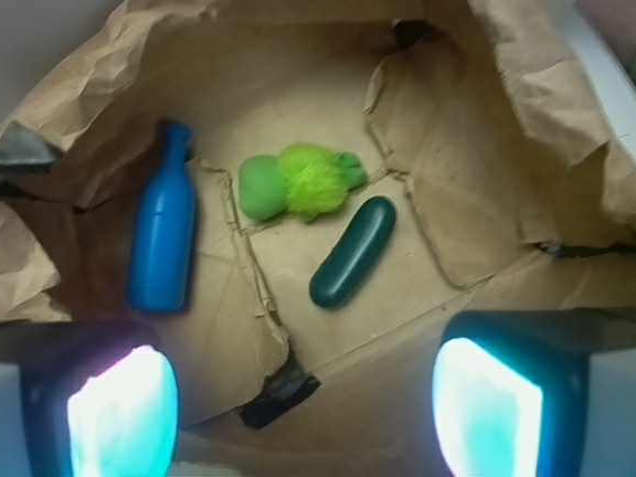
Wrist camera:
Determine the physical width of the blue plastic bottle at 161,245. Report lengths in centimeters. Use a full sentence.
In reality, the blue plastic bottle at 161,245 is 3.2 cm wide.
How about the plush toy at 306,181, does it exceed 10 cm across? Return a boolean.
False
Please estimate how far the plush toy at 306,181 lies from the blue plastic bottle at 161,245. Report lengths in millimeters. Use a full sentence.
The estimated distance from the blue plastic bottle at 161,245 to the plush toy at 306,181 is 88 mm.
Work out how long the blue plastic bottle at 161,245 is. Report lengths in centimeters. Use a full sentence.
The longest visible dimension of the blue plastic bottle at 161,245 is 11.0 cm.
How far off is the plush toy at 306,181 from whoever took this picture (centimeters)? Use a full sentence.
The range from the camera to the plush toy at 306,181 is 19.9 cm.
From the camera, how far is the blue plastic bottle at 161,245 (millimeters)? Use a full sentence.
The estimated depth of the blue plastic bottle at 161,245 from the camera is 203 mm.
